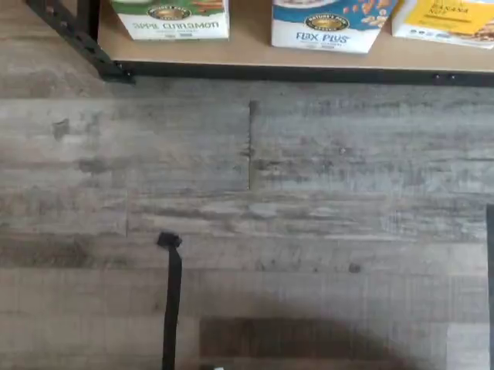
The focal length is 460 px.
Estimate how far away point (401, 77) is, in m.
0.649
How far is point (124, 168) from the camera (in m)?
0.692
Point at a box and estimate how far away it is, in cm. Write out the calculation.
Pixel: (150, 19)
Opposite edges: (121, 20), (228, 20)
Size in pixels = 228 − 121 = 107 px
Real size ≈ 12.5 cm
Depth = focal length × real size ÷ size in pixels = 460 × 12.5 ÷ 107 = 53.7 cm
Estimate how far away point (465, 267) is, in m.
0.673
